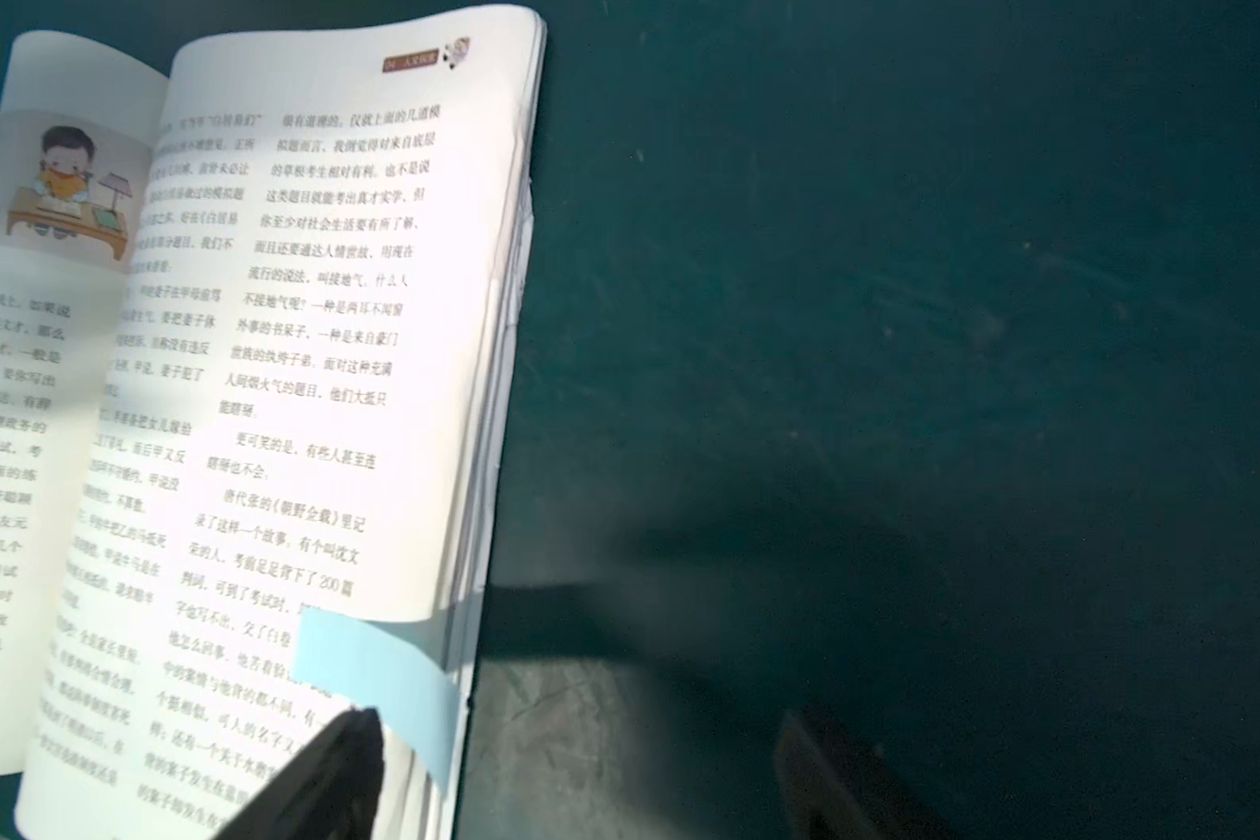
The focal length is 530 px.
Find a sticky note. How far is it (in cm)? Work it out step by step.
Pixel: (367, 646)
Endpoints: (300, 623), (455, 735)
Apparent span = √((455 - 300)² + (735 - 623)²) = 191 px
Real span ≈ 5.6 cm
Depth = focal length · real span / apparent span = 530 · 5.6 / 191 = 15.5 cm
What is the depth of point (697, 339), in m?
0.14
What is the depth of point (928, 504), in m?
0.11
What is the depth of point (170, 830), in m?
0.16
